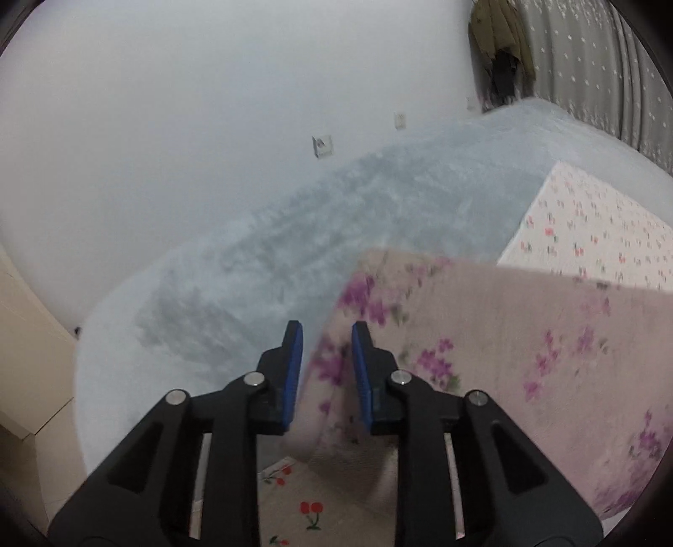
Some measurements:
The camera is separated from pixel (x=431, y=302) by 134mm.
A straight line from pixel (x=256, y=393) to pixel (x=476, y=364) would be 99mm long.
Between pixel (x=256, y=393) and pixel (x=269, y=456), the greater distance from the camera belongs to pixel (x=269, y=456).
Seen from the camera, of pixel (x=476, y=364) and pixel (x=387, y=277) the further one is pixel (x=387, y=277).
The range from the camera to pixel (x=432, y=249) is 194mm.
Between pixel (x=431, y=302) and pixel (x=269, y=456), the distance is 120mm.
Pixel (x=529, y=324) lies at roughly 106mm from the camera.
